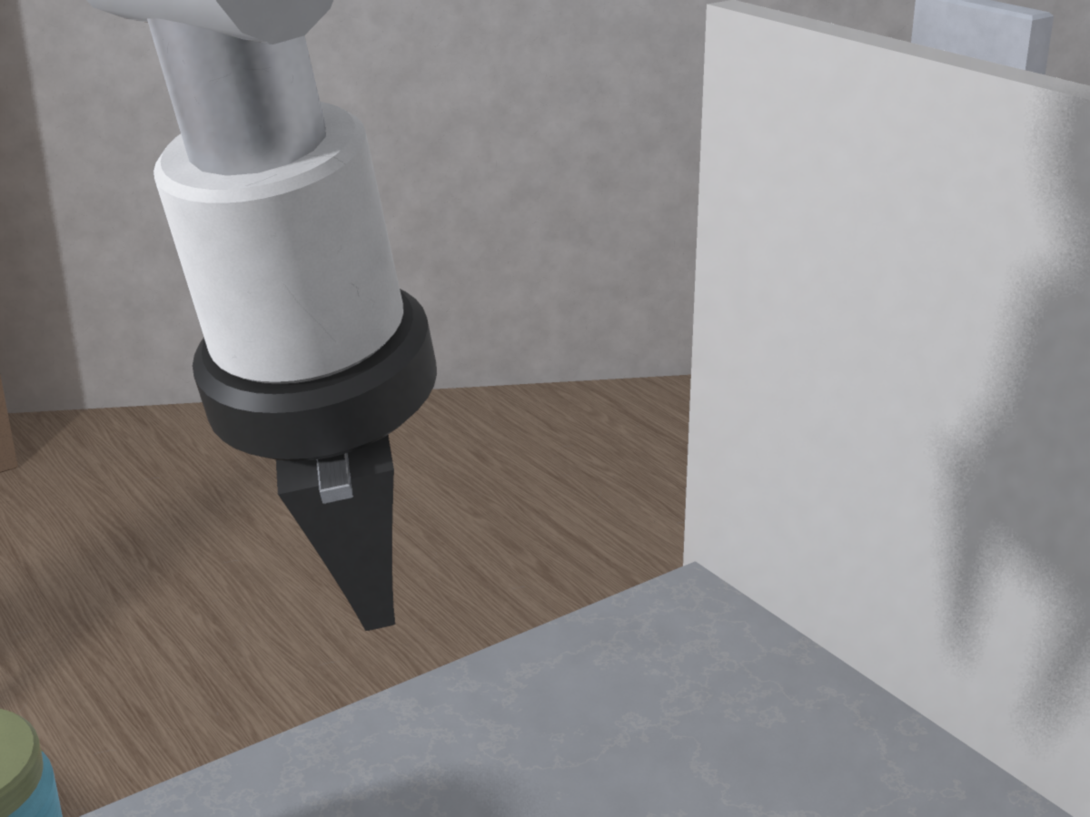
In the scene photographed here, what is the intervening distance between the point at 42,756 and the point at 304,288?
285mm

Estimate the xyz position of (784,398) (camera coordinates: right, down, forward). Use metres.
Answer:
(0.140, -0.006, 0.864)

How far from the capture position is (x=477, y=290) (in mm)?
2825

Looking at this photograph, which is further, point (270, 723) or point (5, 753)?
point (270, 723)

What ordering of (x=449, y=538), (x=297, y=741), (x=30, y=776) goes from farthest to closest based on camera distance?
(x=449, y=538)
(x=297, y=741)
(x=30, y=776)

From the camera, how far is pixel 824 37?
762 millimetres

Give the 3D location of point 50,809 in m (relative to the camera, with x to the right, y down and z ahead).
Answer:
(-0.210, 0.171, 0.628)

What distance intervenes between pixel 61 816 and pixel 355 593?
0.654 ft

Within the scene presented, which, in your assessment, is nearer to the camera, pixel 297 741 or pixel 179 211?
pixel 179 211

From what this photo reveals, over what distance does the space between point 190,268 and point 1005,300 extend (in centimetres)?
40.8

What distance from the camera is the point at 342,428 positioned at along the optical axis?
0.498m

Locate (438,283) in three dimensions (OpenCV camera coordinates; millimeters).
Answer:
(-203, -238, 2810)

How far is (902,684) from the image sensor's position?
84.6 centimetres

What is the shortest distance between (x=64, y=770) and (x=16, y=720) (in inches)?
53.97

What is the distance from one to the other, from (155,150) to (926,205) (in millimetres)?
2124

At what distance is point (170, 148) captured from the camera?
0.484m

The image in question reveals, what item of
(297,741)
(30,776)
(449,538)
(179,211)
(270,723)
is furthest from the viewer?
(449,538)

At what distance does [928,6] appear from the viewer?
5.422 feet

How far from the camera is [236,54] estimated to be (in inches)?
17.29

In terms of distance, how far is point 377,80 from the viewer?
2.624 m

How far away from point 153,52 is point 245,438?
2.222 meters

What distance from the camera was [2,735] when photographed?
2.070 ft
